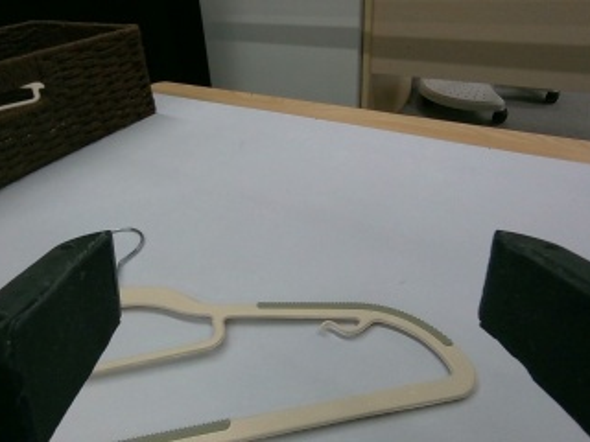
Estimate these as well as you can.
Which sits closer to the camera, the surface at (487, 378) or the surface at (408, 30), in this frame?
Answer:
The surface at (487, 378)
Quick one: depth of the surface at (356, 314)?
Answer:
257 millimeters
Which sits further from the lens, the surface at (557, 417) or the surface at (365, 315)?
Answer:
The surface at (365, 315)
Determine the additional camera distance of the surface at (218, 34) over the surface at (417, 314).
Answer:
1429 millimeters
